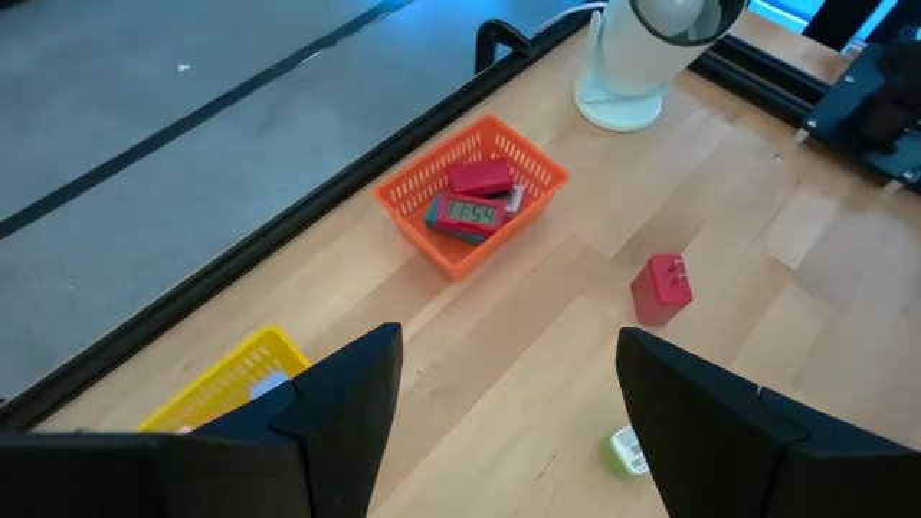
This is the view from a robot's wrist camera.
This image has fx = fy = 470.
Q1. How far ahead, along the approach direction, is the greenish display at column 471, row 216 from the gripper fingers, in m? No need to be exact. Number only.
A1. 0.34

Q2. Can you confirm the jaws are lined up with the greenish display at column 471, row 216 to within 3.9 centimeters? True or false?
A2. False.

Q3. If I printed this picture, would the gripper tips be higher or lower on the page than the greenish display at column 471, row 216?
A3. Lower.

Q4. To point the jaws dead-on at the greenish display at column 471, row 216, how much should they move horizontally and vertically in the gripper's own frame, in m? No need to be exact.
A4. left by 0.01, down by 0.05

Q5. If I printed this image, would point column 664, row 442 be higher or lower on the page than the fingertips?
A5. Lower.

